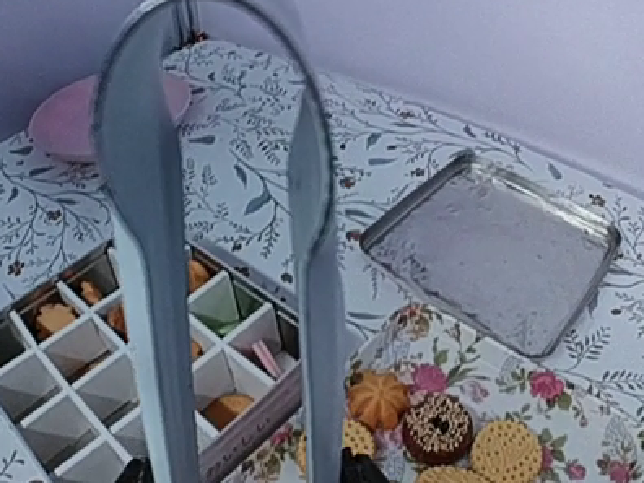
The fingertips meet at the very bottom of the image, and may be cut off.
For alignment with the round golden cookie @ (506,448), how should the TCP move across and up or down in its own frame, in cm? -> Shift 16.0 cm to the right and 17.5 cm down.
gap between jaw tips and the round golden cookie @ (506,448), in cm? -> About 27.2 cm.
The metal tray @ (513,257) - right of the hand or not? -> yes
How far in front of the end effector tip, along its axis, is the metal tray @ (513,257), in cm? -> I'd say 29.9 cm.
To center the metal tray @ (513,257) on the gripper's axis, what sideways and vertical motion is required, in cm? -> Aligning the claw with the metal tray @ (513,257) in the gripper frame takes 22.6 cm to the right and 14.0 cm down.
